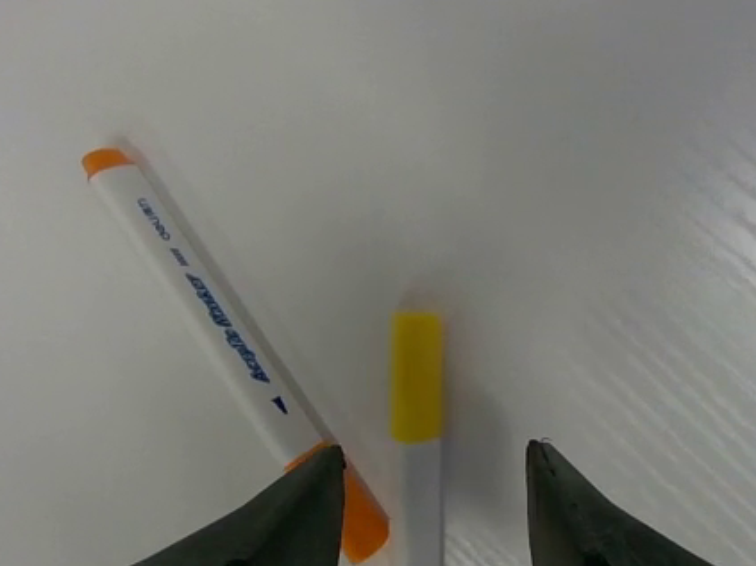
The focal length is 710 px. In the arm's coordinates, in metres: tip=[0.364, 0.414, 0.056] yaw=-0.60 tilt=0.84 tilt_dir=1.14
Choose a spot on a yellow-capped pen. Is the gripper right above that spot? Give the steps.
Yellow-capped pen: pixel (417, 331)
Going straight down, the gripper lands at: (459, 438)
Error right in the image ~ -0.009 m
Error up in the image ~ 0.027 m
Image right, in the arm's axes = (cos(yaw), sin(yaw)) = (cos(-0.60), sin(-0.60)) = (0.825, -0.565)
Image up, in the arm's axes = (-sin(yaw), cos(yaw)) = (0.565, 0.825)
Move = error right * image right + error up * image up = -0.009 * (0.825, -0.565) + 0.027 * (0.565, 0.825) = (0.008, 0.027) m
Target = tip + move = (0.364, 0.414) + (0.008, 0.027) = (0.372, 0.441) m
Length of the move = sqrt(0.008**2 + 0.027**2) = 0.028 m
Lined up (within 0.02 m)? 0.028 >= 0.02, so no
